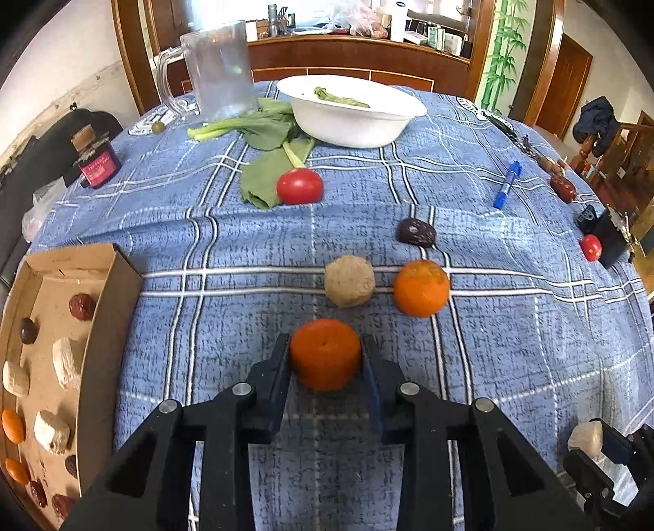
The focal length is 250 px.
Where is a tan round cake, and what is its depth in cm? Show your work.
Position in the image: (350, 281)
Opposite edges: (323, 281), (375, 281)
Apparent size = 375 − 323 = 52 px
Physical size ≈ 2.8 cm
Distance from the camera = focal length × physical size / apparent size = 250 × 2.8 / 52 = 13.5 cm
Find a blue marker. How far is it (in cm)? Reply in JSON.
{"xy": [507, 184], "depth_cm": 20.7}
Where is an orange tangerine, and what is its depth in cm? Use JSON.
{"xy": [325, 353], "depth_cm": 10.1}
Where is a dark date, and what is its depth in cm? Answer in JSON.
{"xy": [417, 233], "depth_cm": 15.4}
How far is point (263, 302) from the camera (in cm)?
13.9
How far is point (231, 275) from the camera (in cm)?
14.9
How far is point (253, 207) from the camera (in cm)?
16.9
